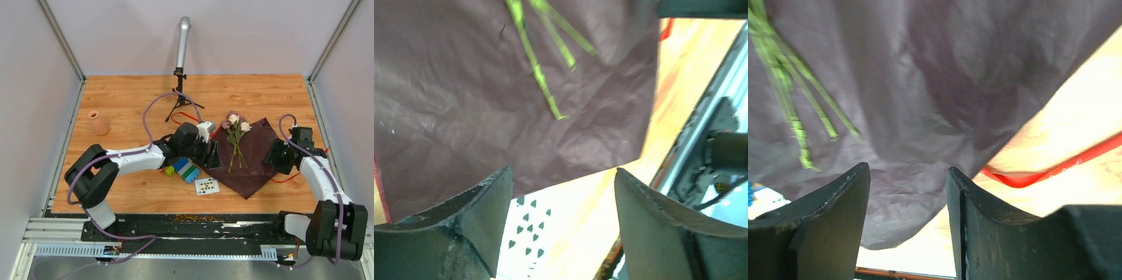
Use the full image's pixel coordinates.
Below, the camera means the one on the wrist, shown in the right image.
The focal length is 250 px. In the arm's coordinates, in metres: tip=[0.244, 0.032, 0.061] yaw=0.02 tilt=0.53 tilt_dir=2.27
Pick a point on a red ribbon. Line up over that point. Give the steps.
Red ribbon: at (1082, 157)
Spot straight below the gripper: (932, 133)
Offset right in the image ~ 0.100 m
Offset up in the image ~ 0.000 m
Image right, in the arm's axes = (cos(yaw), sin(yaw)) = (cos(0.02), sin(0.02)) = (1.000, 0.020)
Image up, in the arm's axes = (-sin(yaw), cos(yaw)) = (-0.020, 1.000)
Move = offset right * image right + offset up * image up = 0.100 * (1.000, 0.020) + 0.000 * (-0.020, 1.000) = (0.100, 0.002) m
Goal = tip + move = (0.244, 0.032) + (0.100, 0.002) = (0.344, 0.034) m
Length of the move = sqrt(0.100**2 + 0.002**2) = 0.100 m
Lined up already (within 0.02 m)? 0.100 >= 0.02, so no
